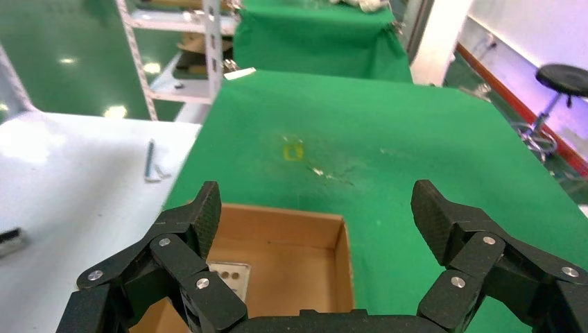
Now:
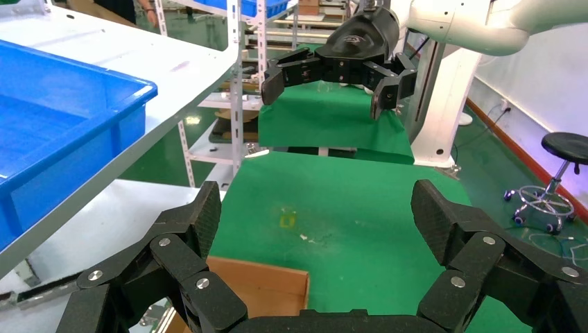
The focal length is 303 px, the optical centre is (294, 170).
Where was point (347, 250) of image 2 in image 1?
[379, 186]
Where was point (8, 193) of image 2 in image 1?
out of view
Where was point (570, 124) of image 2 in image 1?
[560, 56]
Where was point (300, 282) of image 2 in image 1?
[330, 230]
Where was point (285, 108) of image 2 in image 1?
[267, 28]
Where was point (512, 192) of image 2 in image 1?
hidden
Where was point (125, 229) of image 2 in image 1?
[70, 175]
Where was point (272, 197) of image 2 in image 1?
[269, 123]
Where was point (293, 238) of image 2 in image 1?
[305, 174]
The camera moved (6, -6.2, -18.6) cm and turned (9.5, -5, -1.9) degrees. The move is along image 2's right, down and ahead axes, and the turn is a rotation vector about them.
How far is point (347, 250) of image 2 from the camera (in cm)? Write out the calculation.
Same point in image 1: (379, 186)
Lens distortion: small
Corrected for the turn = (379, 186) rotated by (-9.5, 5, 1.9) degrees = (409, 242)
Parallax in x = 409 - 347 = 62 px
Pixels from centre = 409 - 294 = 115 px
Depth = (focal length · move right - pixels from centre · move ahead) / parallax = (303 · 6 - 115 · (-18.6)) / 62 = (1818 - (-2139)) / 62 = 3957 / 62 = 63.8 cm
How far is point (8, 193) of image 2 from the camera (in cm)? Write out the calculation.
Same point in image 1: out of view, so can't triangulate
Estimated depth ≈ 21.9 cm
